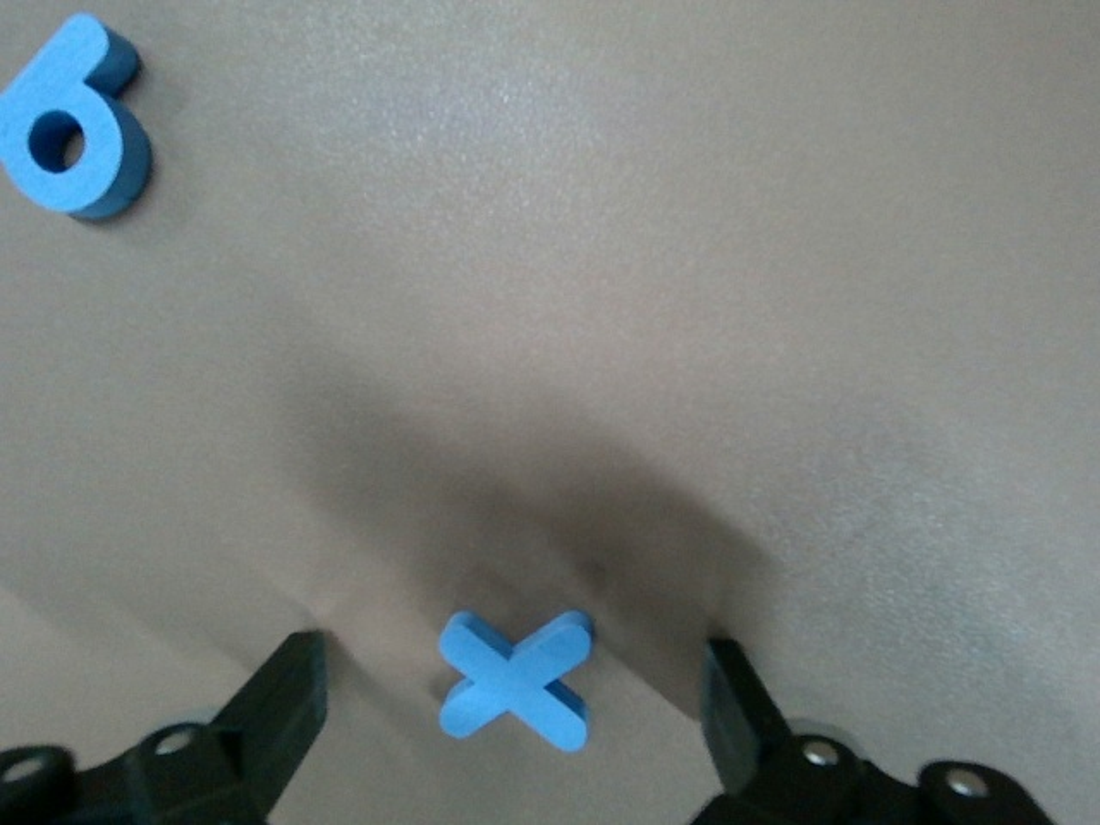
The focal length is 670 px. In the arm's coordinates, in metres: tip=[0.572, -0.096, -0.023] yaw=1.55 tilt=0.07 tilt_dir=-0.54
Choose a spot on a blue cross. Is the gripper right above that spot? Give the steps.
Blue cross: at (516, 678)
Spot straight below the gripper: (513, 671)
Error right in the image ~ 0.004 m
Error up in the image ~ 0.012 m
Image right, in the arm's axes = (cos(yaw), sin(yaw)) = (cos(1.55), sin(1.55)) = (0.021, 1.000)
Image up, in the arm's axes = (-sin(yaw), cos(yaw)) = (-1.000, 0.021)
Move = error right * image right + error up * image up = 0.004 * (0.021, 1.000) + 0.012 * (-1.000, 0.021) = (-0.012, 0.004) m
New position = tip + move = (0.572, -0.096) + (-0.012, 0.004) = (0.560, -0.092) m
Distance to move = sqrt((-0.012)**2 + 0.004**2) = 0.013 m
Lined up (within 0.02 m)? 0.013 < 0.02, so yes
